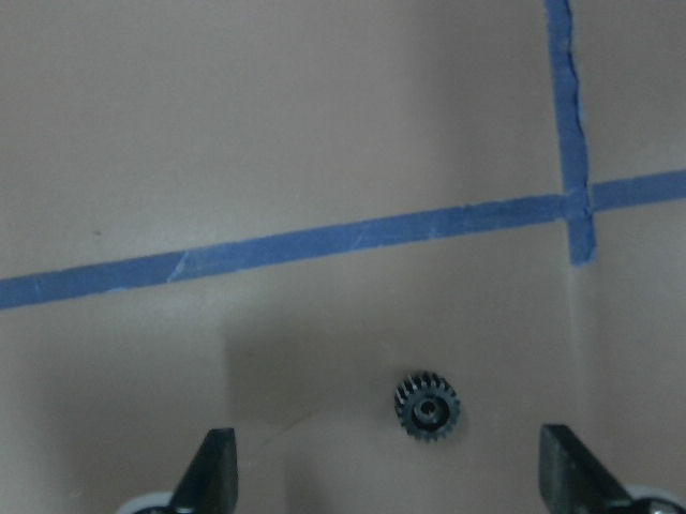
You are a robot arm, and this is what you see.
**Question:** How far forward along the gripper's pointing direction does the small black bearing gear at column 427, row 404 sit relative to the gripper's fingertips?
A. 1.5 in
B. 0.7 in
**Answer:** B

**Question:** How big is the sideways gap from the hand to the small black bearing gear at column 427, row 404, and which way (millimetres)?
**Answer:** Right: 16 mm.

